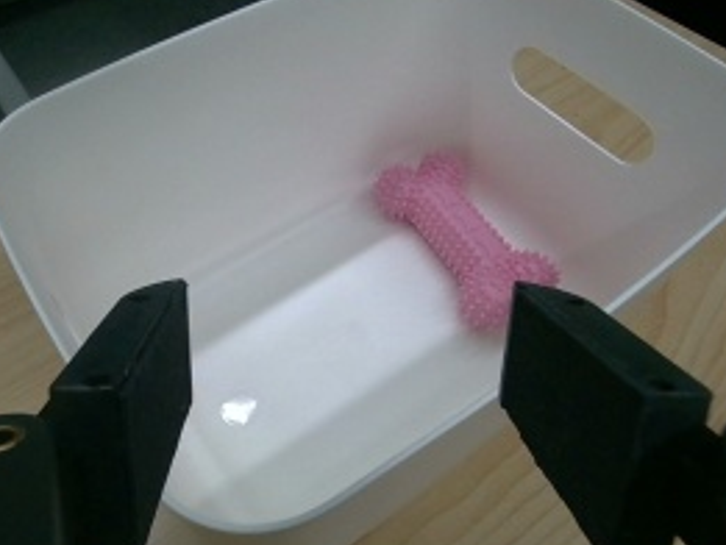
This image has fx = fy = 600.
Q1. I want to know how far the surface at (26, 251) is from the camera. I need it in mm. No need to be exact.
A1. 203 millimetres

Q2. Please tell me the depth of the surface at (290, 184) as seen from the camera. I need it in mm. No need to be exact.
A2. 341 millimetres

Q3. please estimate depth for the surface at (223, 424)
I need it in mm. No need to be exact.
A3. 292 millimetres

